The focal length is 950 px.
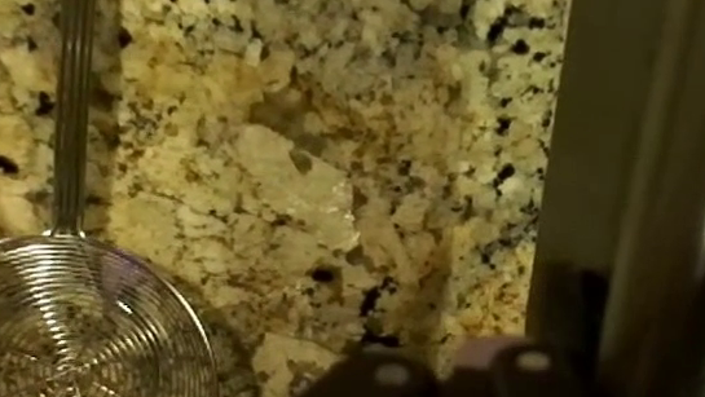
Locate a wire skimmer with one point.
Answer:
[36,387]

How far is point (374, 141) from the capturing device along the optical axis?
414 millimetres

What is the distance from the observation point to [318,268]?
1.435 feet

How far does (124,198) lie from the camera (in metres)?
0.415

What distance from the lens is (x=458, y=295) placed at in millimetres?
450

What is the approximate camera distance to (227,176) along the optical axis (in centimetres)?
41.5

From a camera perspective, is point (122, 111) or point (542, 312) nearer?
point (542, 312)

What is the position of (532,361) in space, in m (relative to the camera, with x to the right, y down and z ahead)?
(0.024, 0.022, 0.126)

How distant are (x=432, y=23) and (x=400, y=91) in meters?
0.031

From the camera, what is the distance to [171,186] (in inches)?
16.34

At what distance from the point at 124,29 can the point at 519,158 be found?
0.176m

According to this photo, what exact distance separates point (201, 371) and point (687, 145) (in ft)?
1.240

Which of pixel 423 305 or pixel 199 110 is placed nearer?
pixel 199 110

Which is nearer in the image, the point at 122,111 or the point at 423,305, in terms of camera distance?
the point at 122,111

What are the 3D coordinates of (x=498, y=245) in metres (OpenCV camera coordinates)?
(0.069, 0.022, 0.441)

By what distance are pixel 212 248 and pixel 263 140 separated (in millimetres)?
56

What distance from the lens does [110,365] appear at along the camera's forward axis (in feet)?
1.471

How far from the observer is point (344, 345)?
456 mm
